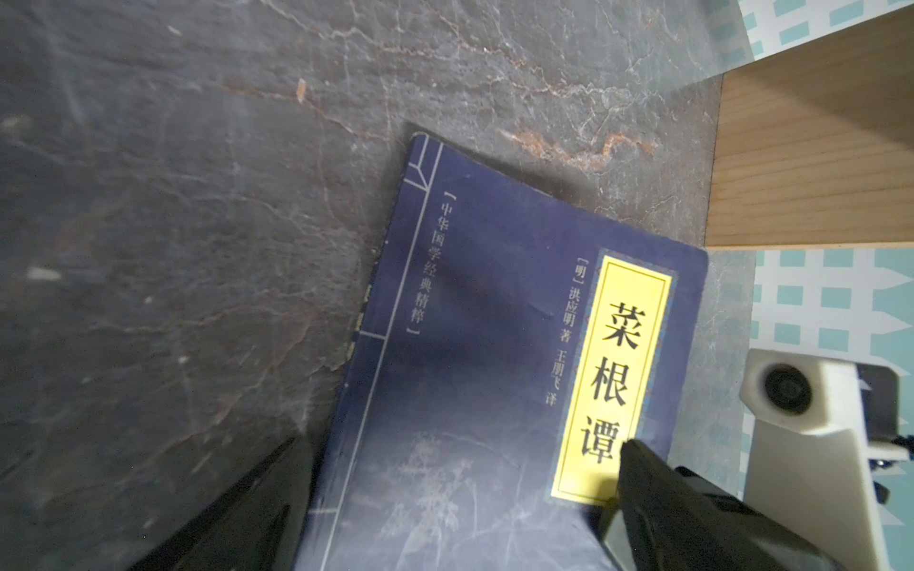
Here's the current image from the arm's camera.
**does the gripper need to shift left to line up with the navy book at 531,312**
no

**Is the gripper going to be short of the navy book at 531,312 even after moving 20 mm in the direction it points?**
yes

